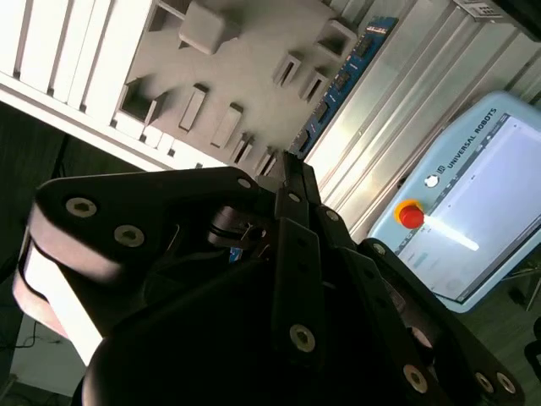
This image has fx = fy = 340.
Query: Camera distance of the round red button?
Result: 41.5 cm
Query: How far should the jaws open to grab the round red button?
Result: 3.1 cm
